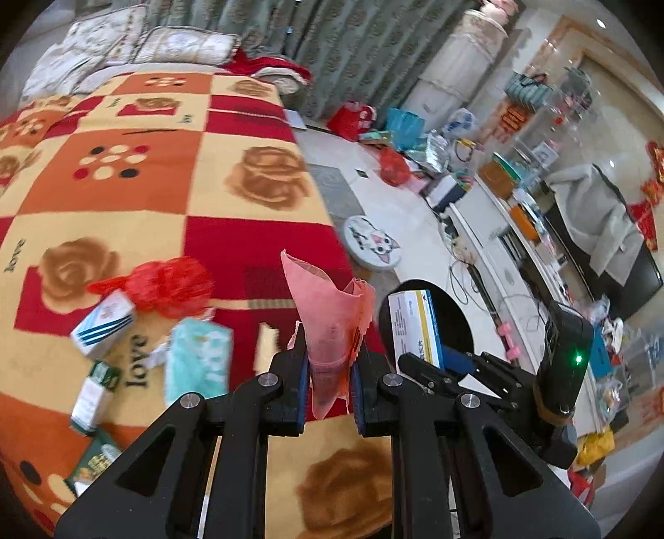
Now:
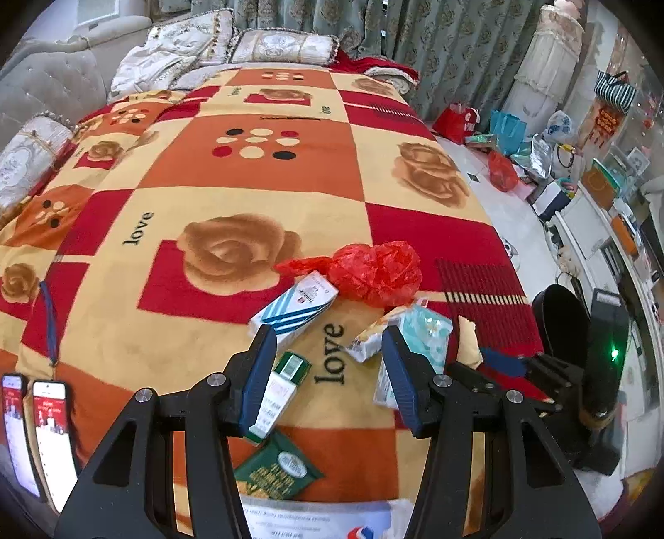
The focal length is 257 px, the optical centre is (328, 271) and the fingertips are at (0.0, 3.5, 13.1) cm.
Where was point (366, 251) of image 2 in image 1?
[151, 269]
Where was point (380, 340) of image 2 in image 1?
[165, 350]
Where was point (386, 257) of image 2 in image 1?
[166, 273]
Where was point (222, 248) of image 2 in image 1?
[66, 270]
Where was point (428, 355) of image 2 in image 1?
[200, 364]
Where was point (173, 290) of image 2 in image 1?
[33, 311]
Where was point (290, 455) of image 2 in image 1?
[111, 446]
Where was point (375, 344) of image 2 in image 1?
[161, 353]
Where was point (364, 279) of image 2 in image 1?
[148, 295]
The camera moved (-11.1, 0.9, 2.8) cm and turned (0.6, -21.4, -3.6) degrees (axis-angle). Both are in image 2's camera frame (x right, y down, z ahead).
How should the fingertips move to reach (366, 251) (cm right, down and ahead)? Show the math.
Same point in image 1: (151, 269)
Lens distortion: too large to triangulate
Estimated depth ≈ 20.9 cm
Right of the camera = (x − centre x) × depth ÷ focal length = (366 − 328) × 20.9 ÷ 257 = 3.1 cm
Down from the camera = (y − centre y) × depth ÷ focal length = (251 − 271) × 20.9 ÷ 257 = -1.6 cm
Offset = (right, down, depth) − fingertips = (3.1, -1.6, 20.9) − (0.0, 3.5, 13.1) = (3.1, -5.1, 7.8) cm
Would closing now pinch that exact spot? no
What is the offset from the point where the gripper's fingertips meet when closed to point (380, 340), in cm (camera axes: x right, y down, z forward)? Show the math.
Same point in image 1: (165, 350)
Lens distortion: too large to triangulate
Estimated depth ≈ 19.6 cm
Right of the camera ≈ 4.2 cm
Down from the camera ≈ 5.5 cm
Offset = (right, down, depth) − fingertips = (4.2, 5.5, 19.6) − (0.0, 3.5, 13.1) = (4.2, 2.0, 6.5) cm
Would closing now pinch that exact spot? no
